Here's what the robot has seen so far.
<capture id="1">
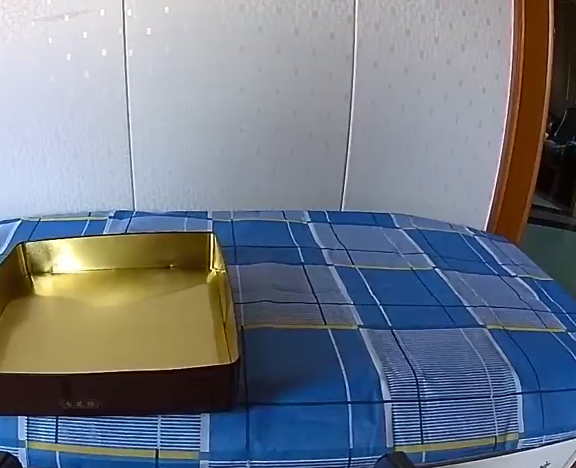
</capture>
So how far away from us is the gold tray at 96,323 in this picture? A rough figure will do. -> Roughly 434 millimeters.
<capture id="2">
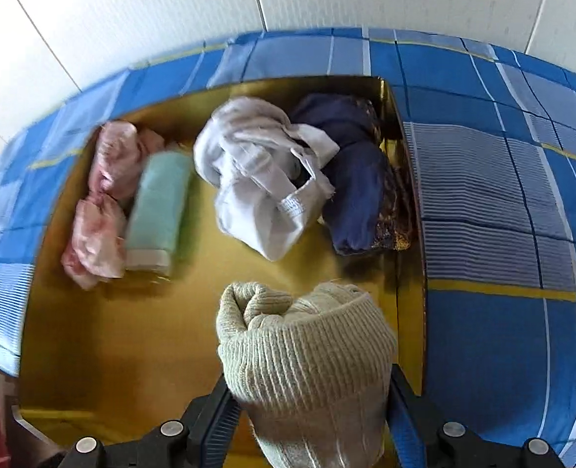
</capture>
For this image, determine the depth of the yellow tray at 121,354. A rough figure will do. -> Somewhere near 196 millimeters.
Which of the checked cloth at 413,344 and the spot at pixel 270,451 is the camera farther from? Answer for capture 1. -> the checked cloth at 413,344
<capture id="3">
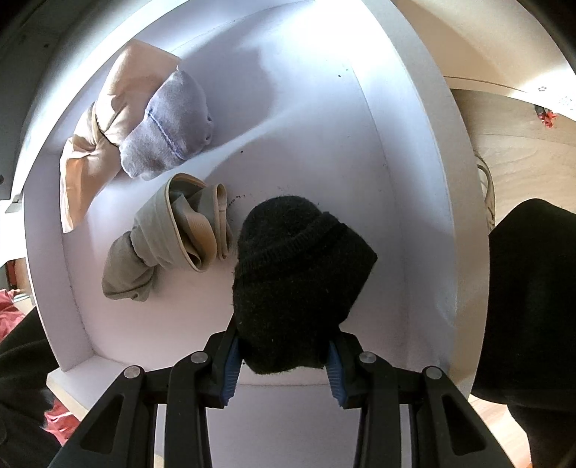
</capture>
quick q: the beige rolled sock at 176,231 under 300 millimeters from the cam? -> yes
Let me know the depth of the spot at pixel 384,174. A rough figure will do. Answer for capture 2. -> About 161 millimeters.
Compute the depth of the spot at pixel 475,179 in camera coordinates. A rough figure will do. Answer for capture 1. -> Somewhere near 850 millimeters.
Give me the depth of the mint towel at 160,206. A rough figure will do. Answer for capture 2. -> About 215 millimeters.
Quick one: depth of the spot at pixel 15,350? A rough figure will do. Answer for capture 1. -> 369 millimeters or so.
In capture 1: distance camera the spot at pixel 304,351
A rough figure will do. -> 420 millimeters.
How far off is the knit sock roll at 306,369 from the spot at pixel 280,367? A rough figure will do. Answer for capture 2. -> My estimate is 8 millimeters.
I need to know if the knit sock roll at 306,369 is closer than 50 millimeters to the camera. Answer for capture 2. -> no
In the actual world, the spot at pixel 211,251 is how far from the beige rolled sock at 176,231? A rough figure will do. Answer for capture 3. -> Approximately 28 millimeters.
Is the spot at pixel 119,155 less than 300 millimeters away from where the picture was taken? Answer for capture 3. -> yes
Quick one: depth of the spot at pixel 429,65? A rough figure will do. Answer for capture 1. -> Depth: 749 millimeters.
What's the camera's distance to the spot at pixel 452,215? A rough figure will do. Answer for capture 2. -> It's about 193 millimeters away.
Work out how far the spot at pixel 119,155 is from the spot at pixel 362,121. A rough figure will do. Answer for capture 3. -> Just about 200 millimeters.
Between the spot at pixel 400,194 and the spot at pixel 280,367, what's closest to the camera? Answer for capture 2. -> The spot at pixel 280,367, by the look of it.
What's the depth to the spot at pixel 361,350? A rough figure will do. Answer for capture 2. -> Somewhere near 84 millimeters.
